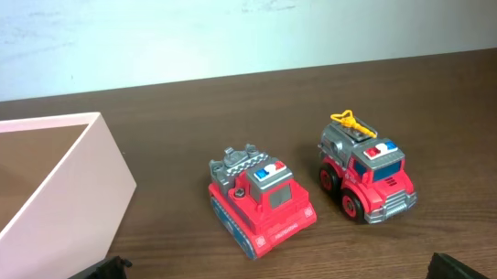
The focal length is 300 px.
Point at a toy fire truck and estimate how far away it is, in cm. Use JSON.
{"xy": [263, 207], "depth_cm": 23.7}
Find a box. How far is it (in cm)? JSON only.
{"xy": [57, 184], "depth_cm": 22.4}
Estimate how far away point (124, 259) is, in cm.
28.2
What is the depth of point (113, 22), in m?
0.516
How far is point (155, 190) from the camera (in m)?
0.352
